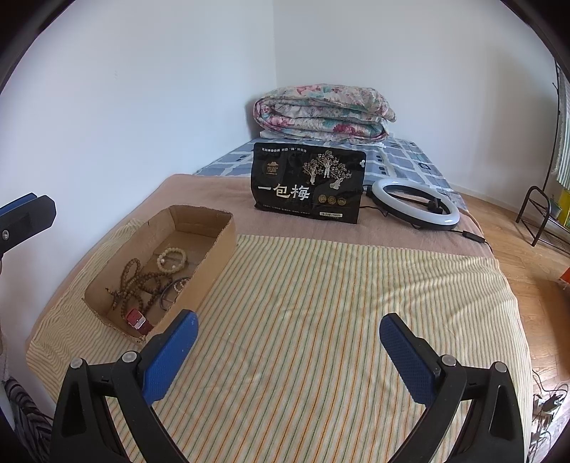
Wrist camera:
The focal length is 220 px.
What's farther from the viewpoint: the spot at pixel (210, 330) or the spot at pixel (307, 211)?

The spot at pixel (307, 211) is the farther one.

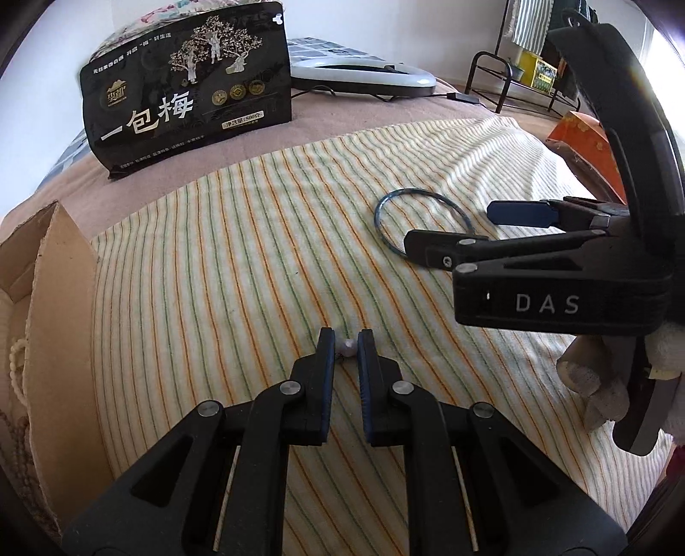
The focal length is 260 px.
What's farther from the viewpoint: the spot at pixel (222, 402) or the spot at pixel (443, 132)?

The spot at pixel (443, 132) is the farther one.

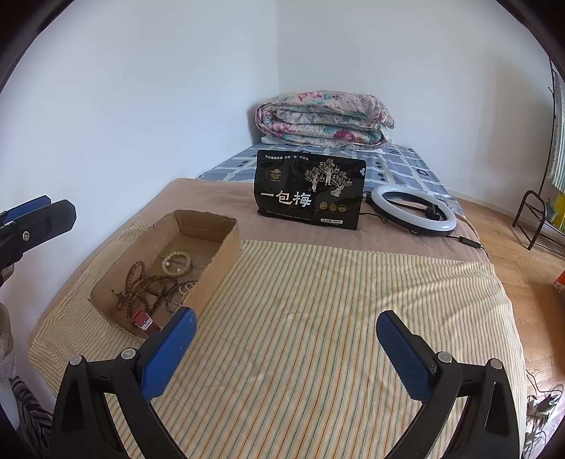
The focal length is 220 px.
What's farther from the viewpoint: the spot at pixel (296, 64) or the spot at pixel (327, 174)?

The spot at pixel (296, 64) is the farther one.

